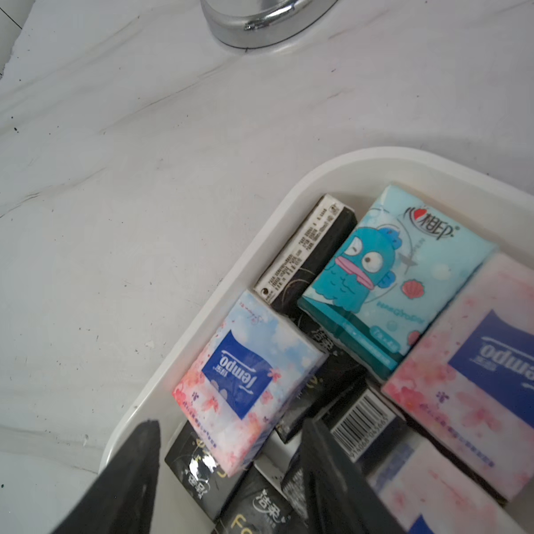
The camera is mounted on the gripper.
> Suppose you stand behind the camera facing the same way. Which shoulder, right or left, is the pink Tempo pack at pixel (515, 360) closer to?
Right.
> Rotate this image 180 degrees: would the teal pack at pixel (409, 256) then appear lower than the pink Tempo pack at pixel (515, 360)?
Yes.
> If this image were shown on a transparent display and viewed from its back, is the teal pack at pixel (409, 256) to the right or left of the pink Tempo pack at pixel (515, 360)?
Right.
> Tapping the teal pack at pixel (409, 256) on its right edge sends it which way, away from the centre or toward the centre of the image?
Toward the centre.
